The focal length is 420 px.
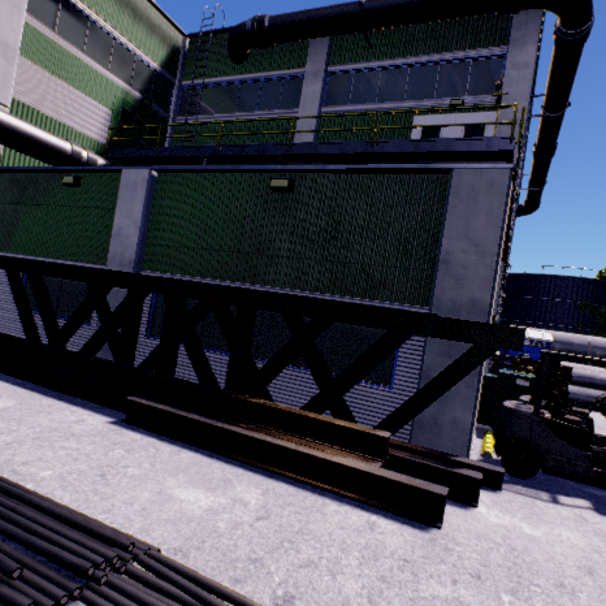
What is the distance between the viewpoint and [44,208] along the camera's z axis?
40.1ft

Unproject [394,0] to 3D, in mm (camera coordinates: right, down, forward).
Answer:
(3339, -10852, 15149)

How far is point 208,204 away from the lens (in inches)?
382

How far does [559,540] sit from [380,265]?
4.92 m

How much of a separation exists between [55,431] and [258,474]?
2952 mm

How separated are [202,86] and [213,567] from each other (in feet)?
69.1

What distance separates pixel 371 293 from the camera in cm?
782

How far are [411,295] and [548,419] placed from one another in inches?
121

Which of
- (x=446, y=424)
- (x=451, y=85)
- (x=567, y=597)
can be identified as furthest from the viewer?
(x=451, y=85)

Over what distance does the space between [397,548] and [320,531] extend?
2.55ft

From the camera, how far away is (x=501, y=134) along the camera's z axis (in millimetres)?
14430

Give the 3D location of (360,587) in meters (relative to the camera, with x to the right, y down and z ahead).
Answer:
(0.48, 2.33, 3.34)

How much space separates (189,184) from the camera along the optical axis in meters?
10.0

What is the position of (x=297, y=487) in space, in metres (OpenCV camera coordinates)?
(-0.06, 2.31, 5.17)

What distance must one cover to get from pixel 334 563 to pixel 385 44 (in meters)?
18.6

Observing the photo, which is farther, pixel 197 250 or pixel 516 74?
pixel 516 74

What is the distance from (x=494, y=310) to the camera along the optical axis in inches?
549

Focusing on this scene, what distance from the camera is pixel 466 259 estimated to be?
22.8 feet

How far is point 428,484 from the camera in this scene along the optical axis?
4.80 m

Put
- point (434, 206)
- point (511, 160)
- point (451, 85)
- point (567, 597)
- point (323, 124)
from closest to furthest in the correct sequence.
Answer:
1. point (567, 597)
2. point (434, 206)
3. point (511, 160)
4. point (451, 85)
5. point (323, 124)

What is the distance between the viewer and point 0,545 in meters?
3.06

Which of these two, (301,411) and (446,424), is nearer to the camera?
(301,411)

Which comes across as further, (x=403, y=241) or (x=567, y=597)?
(x=403, y=241)
